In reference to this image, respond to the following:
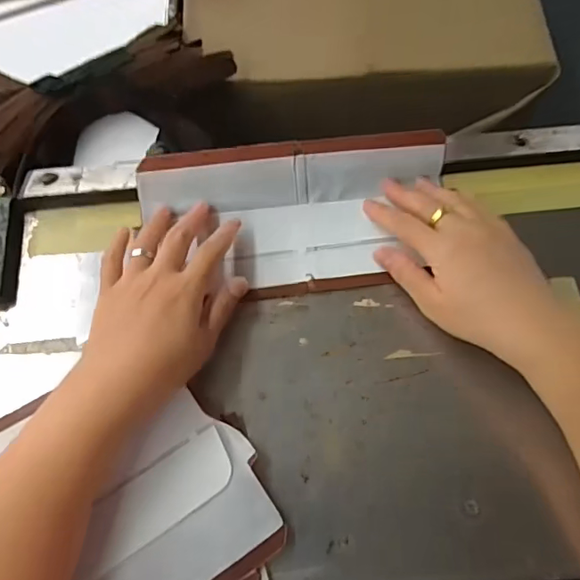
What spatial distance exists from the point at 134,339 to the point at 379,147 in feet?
0.76

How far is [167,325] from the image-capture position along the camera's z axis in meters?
0.30

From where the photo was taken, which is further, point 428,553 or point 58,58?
point 58,58

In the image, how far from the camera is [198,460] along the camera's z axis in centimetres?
31.1

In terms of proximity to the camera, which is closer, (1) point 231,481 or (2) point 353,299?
(1) point 231,481

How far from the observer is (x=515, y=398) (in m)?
0.34

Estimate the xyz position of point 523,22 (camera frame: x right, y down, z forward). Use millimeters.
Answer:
(279, -320, 662)

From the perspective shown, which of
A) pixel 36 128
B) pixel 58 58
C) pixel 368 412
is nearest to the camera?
pixel 368 412

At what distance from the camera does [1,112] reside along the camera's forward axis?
53.4 cm

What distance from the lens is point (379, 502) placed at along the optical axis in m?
0.32

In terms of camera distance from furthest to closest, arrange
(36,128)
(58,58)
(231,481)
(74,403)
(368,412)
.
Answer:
(58,58)
(36,128)
(368,412)
(231,481)
(74,403)

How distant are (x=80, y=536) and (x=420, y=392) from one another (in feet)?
0.74

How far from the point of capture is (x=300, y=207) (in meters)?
0.39

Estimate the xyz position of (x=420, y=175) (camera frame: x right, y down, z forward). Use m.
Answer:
(0.097, -0.084, 0.403)

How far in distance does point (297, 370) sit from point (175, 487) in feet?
0.36

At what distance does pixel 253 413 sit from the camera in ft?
1.10

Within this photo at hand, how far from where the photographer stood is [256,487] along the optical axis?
30.7cm

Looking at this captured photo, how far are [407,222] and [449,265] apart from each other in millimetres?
47

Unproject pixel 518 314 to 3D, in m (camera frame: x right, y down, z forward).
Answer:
(0.133, 0.016, 0.313)

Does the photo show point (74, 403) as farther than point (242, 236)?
No

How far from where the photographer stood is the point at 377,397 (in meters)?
0.35

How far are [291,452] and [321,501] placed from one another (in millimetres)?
34

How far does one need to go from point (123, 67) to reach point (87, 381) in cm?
39.4
